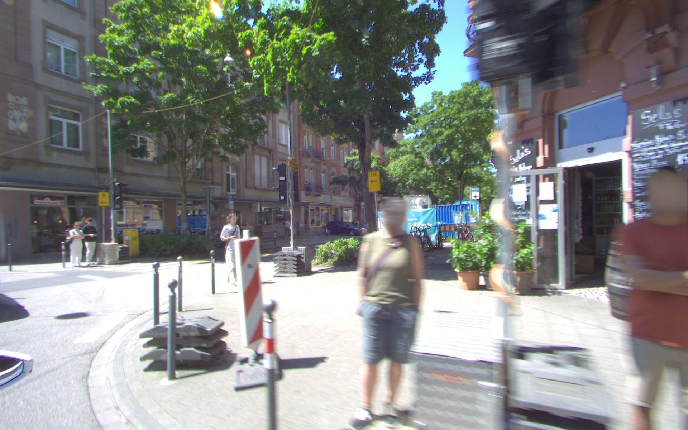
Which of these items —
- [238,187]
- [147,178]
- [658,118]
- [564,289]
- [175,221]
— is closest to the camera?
[658,118]

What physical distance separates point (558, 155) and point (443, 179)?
3391 centimetres

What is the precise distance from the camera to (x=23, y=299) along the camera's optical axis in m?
7.17

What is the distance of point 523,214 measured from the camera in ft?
21.6

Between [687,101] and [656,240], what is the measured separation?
394 centimetres

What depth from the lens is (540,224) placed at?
6322 mm

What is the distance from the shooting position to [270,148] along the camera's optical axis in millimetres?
31061

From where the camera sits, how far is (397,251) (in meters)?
2.63

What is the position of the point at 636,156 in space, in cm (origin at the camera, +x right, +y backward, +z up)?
(401, -484, 86)

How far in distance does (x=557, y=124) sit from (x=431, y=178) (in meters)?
28.5

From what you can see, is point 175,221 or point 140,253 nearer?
point 140,253

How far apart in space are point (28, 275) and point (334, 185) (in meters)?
29.6

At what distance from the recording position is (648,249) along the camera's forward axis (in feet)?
5.98

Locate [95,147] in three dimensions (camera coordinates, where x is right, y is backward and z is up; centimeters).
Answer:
(-1320, -1870, 379)

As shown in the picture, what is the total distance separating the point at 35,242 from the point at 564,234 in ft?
68.0

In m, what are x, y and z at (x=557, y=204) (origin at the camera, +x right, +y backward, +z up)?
(3.84, -6.33, 0.29)

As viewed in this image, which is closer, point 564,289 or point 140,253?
point 564,289

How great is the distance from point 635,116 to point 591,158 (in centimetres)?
98

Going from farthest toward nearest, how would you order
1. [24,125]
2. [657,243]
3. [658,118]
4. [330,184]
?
[330,184]
[24,125]
[658,118]
[657,243]

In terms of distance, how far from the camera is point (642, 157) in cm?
472

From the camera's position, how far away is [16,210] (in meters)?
15.6

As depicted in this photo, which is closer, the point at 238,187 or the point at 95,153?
the point at 95,153

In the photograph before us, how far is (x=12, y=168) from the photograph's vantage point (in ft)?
51.1
